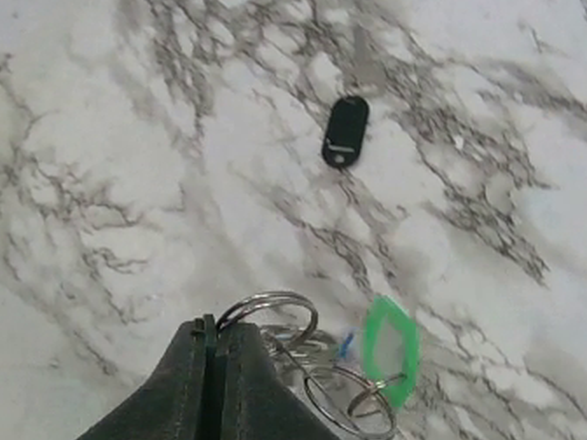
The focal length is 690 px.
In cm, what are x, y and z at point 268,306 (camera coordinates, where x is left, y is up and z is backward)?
(1.3, -4.4, -34.6)

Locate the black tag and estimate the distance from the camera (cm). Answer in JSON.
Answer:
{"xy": [345, 130], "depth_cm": 39.1}

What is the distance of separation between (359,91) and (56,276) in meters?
0.201

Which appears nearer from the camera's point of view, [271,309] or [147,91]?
[271,309]

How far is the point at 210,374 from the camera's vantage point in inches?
4.25

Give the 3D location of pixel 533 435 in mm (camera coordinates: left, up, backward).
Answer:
(-113, -101, -323)

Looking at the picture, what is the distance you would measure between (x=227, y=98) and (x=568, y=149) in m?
0.194

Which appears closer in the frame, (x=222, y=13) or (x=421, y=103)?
(x=421, y=103)

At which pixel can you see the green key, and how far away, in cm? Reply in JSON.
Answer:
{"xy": [388, 348], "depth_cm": 34.0}

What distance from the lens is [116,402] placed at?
328 millimetres

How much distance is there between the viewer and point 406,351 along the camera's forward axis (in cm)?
34.0

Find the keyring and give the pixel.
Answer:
(278, 315)

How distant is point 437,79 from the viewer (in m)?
0.410

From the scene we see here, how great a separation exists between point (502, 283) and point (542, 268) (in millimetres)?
23

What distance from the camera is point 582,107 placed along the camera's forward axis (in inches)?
15.79

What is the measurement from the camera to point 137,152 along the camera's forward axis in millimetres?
389

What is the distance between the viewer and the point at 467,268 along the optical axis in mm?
359

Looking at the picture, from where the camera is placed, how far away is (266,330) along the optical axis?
34.3cm

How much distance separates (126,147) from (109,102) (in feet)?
0.113

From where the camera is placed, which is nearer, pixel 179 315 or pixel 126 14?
pixel 179 315
